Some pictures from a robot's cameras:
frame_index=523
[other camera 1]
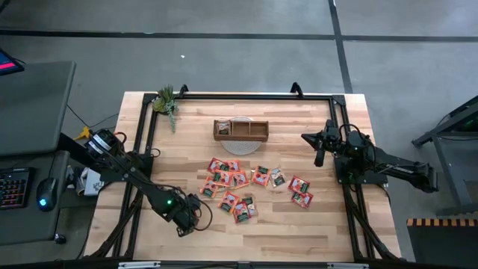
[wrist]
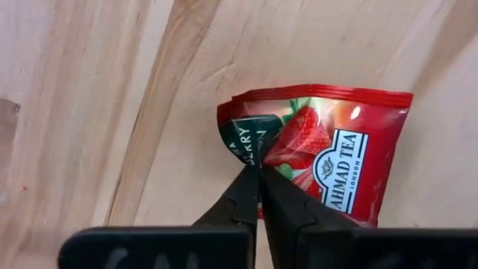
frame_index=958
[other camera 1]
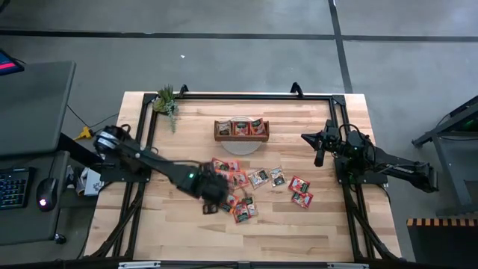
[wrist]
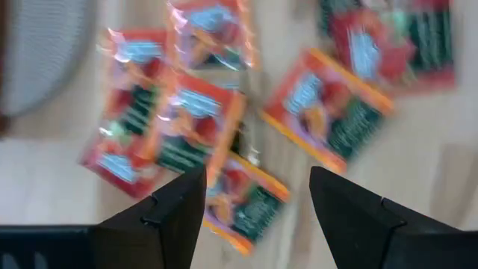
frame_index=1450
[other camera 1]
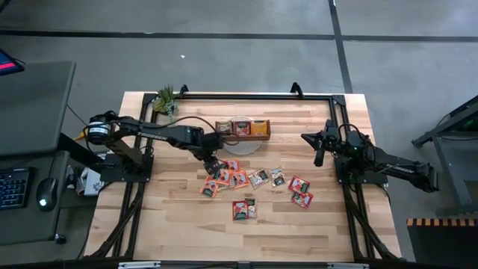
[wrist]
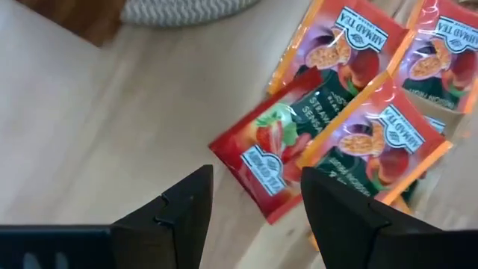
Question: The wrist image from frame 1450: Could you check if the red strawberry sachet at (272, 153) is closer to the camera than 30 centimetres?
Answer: yes

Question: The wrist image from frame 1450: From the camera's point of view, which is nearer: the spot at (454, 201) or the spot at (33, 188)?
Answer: Should be the spot at (33, 188).

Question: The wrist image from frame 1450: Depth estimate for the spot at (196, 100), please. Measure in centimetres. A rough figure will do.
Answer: Estimated at 14 centimetres.

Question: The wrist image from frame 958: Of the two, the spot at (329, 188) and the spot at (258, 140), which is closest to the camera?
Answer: The nearer one is the spot at (329, 188).

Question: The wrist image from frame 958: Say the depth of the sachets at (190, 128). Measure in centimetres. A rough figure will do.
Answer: Depth: 19 centimetres.

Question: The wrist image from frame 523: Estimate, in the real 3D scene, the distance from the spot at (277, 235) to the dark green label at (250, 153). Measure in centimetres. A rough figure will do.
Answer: Somewhere around 3 centimetres.

